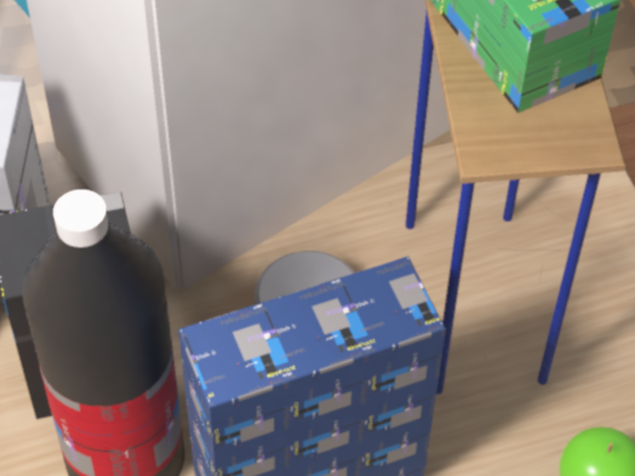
- the box at x=315, y=394 or the point at x=98, y=75 in front: The box at x=315, y=394.
- farther from camera (the point at x=559, y=394 vs the bottle at x=106, y=356): The point at x=559, y=394.
- the point at x=269, y=191 distance from viewpoint: 4 feet.
- measured depth of the point at x=336, y=153: 4 feet.
- camera-to-point at x=40, y=16 distance: 4 feet.
- the point at x=205, y=267 distance from lens: 4 feet.
- camera range to the point at x=375, y=145: 4 feet.
- est. distance the box at x=315, y=394 to the point at x=336, y=153: 1 foot.
